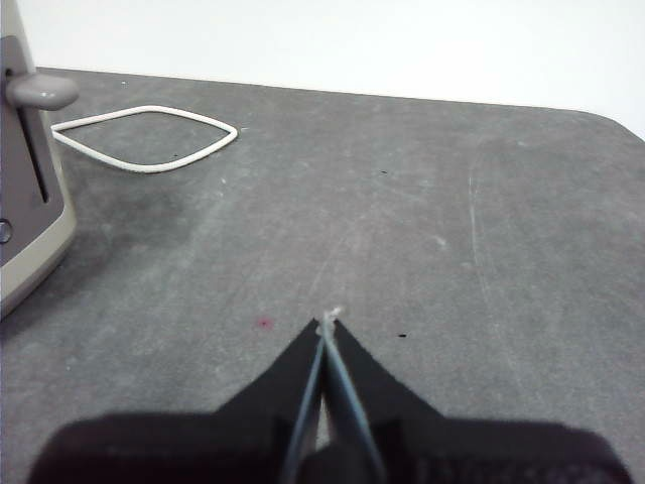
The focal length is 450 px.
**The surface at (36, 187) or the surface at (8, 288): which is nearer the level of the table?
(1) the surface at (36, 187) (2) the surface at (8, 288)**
(2) the surface at (8, 288)

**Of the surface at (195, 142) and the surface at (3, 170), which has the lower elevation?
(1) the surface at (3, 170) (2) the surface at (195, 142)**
(2) the surface at (195, 142)

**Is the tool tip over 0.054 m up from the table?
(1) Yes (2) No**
(1) Yes

